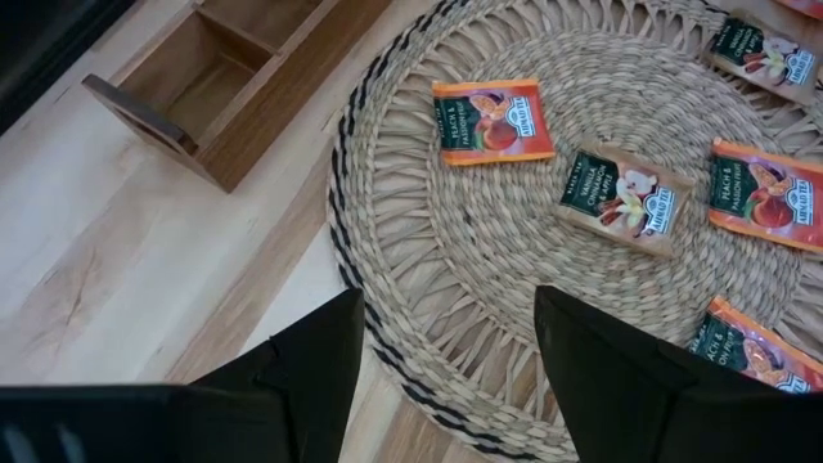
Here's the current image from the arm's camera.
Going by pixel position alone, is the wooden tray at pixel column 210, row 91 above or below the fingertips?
above
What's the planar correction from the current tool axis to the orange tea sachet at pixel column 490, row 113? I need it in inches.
right by 1.6 in / up by 1.4 in
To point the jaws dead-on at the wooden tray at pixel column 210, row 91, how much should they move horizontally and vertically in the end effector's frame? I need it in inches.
left by 6.0 in / up by 2.0 in
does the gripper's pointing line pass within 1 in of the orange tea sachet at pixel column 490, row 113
no
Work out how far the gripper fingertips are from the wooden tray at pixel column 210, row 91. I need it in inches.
~10.2 in
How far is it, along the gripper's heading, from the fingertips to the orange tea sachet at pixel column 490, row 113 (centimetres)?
~19.6 cm
